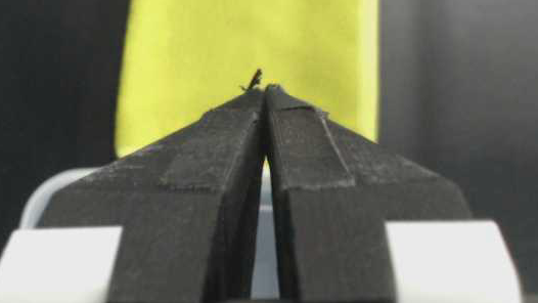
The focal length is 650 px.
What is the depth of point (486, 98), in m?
0.403
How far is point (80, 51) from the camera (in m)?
0.402
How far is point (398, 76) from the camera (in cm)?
40.5
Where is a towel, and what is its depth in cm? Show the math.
Position in the image: (250, 29)
Endpoints: (124, 43), (377, 46)
Size in the image = √((377 - 124)² + (46 - 43)²) = 253 px
Real size ≈ 15.5 cm
Depth = focal length × real size / size in the image = 650 × 15.5 / 253 = 39.8 cm
